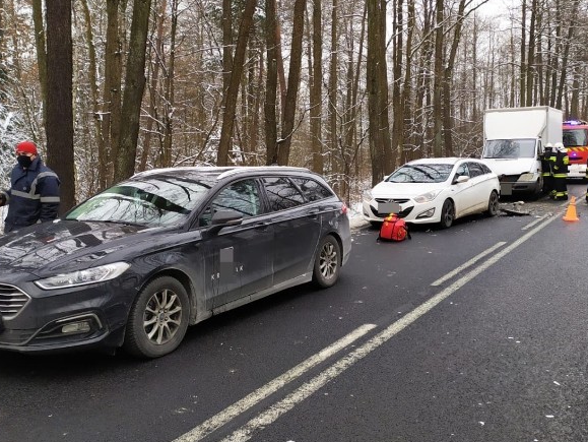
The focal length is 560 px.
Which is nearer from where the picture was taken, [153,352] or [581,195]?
[153,352]

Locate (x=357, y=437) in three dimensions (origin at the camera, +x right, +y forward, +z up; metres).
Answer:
(0.39, 3.38, -1.31)

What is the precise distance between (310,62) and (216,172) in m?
24.3

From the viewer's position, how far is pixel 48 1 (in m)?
8.62

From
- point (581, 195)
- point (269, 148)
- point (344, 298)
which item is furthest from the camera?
point (581, 195)

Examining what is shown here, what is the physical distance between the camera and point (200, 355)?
487 centimetres

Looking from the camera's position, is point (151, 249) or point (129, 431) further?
point (151, 249)

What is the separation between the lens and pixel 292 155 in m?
34.5

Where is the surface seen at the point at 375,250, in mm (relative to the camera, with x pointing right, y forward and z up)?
(1443, 9751, -519)

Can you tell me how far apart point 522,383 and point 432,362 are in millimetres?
736

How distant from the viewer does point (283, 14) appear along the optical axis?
27529 mm

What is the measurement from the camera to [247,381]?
14.0 feet

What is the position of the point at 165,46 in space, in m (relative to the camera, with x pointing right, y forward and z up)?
(-4.89, 21.43, 6.67)

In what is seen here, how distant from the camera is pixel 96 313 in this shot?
14.3ft

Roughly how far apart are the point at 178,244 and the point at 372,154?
44.1 ft

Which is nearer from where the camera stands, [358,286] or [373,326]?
[373,326]

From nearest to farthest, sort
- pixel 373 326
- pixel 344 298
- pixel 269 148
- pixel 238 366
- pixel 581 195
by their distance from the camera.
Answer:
pixel 238 366, pixel 373 326, pixel 344 298, pixel 269 148, pixel 581 195

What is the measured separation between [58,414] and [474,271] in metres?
5.76

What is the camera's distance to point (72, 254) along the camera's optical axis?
4.52 m

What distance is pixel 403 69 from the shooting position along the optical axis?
29.1 meters

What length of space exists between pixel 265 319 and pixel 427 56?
2333 centimetres

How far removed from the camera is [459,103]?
3765 centimetres

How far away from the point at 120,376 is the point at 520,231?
9435 mm
